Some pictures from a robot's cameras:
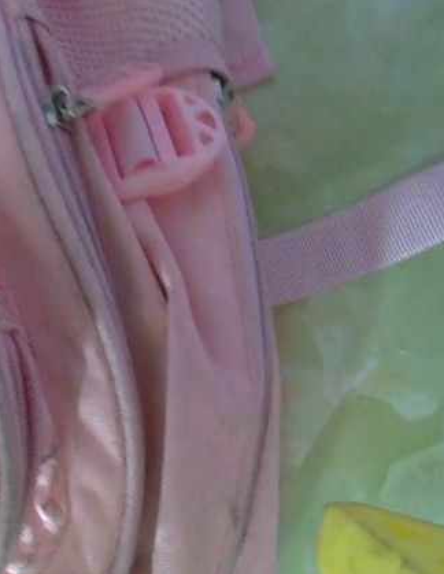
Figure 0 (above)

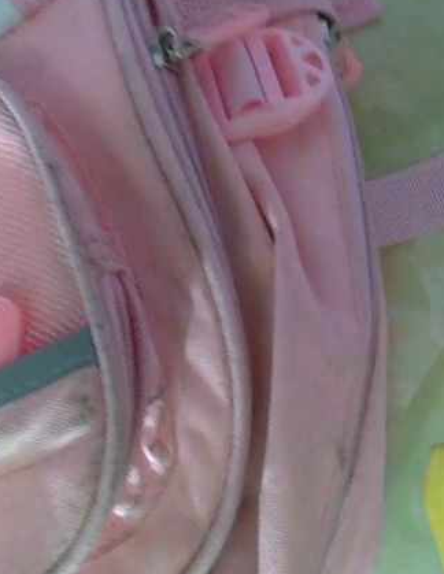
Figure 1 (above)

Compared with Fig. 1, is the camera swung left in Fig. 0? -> No
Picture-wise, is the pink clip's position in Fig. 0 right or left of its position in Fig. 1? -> Left
